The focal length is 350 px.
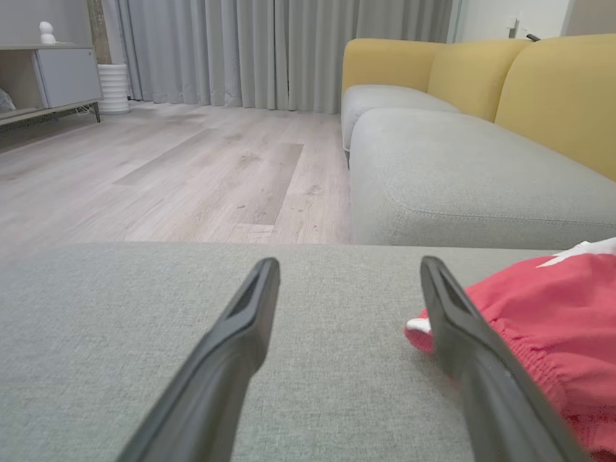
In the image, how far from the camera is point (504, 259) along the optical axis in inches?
13.84

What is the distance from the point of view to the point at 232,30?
3224mm

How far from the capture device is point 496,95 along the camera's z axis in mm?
1438

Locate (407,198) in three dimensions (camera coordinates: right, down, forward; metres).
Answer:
(0.172, -0.057, 0.596)

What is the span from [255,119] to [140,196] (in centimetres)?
173.2

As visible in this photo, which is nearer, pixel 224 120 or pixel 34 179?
pixel 34 179

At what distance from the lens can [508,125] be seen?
131.6 centimetres

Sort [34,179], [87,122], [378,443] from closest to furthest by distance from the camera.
[378,443] → [34,179] → [87,122]

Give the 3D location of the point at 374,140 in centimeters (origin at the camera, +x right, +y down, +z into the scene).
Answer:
(18.9, -25.7, 99.3)

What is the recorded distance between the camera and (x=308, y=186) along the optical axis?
1583 millimetres

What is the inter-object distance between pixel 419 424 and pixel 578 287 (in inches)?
5.81

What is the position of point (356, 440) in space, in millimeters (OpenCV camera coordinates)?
(24, 102, 168)

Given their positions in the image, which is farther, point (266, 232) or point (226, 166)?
point (226, 166)

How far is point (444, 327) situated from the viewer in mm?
77

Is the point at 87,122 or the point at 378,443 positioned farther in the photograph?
the point at 87,122

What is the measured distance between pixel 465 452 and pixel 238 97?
3648mm

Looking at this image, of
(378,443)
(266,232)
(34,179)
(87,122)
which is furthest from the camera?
(87,122)

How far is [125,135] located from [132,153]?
0.433m

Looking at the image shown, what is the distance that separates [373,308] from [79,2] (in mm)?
3445

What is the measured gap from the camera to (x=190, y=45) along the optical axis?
3.299m

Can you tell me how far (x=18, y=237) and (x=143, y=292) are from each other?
1108 millimetres

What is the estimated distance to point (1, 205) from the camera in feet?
4.358

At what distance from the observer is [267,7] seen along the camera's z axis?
123.27 inches
